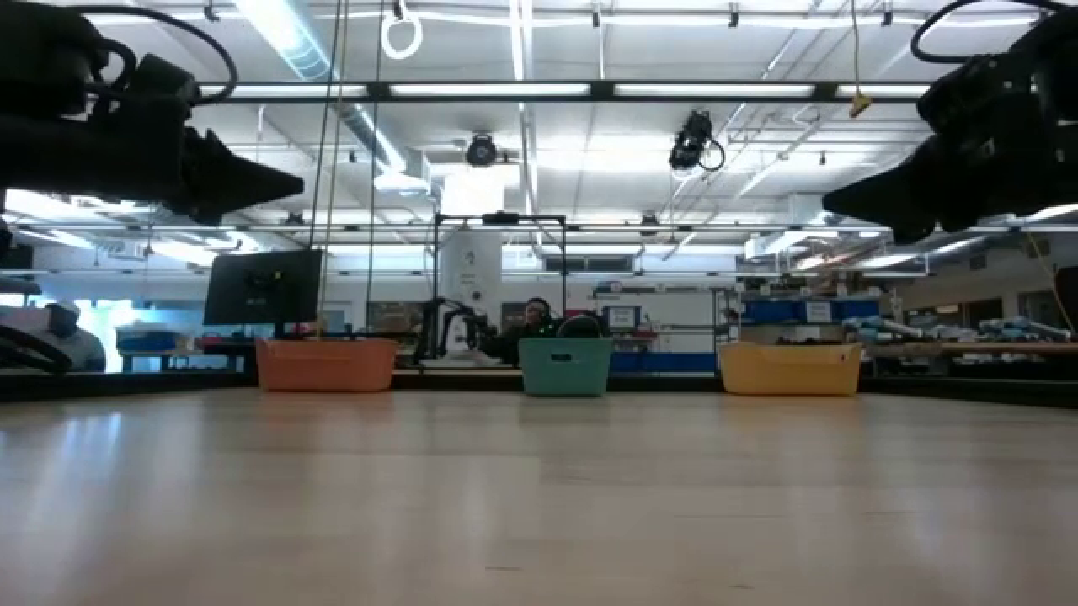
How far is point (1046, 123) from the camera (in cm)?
31.8
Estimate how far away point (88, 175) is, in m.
0.401
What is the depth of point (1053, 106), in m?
0.409
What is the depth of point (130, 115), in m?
0.408
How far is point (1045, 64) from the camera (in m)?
0.396
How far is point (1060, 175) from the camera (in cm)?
37.0
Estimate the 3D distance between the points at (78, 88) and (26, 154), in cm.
6.5
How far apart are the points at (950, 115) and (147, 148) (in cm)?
56.8
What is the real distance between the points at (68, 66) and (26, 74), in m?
0.027
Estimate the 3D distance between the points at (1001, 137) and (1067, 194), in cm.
9.9
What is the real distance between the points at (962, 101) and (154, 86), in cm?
59.6
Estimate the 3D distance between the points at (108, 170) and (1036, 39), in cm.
68.6
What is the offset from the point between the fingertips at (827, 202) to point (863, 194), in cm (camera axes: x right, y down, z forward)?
1.8, -0.3, -1.6
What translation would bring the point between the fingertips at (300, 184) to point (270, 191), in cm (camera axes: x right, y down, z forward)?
-1.7, 1.0, -1.9
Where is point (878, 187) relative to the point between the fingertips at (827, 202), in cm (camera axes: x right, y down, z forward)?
2.6, -0.7, -2.1
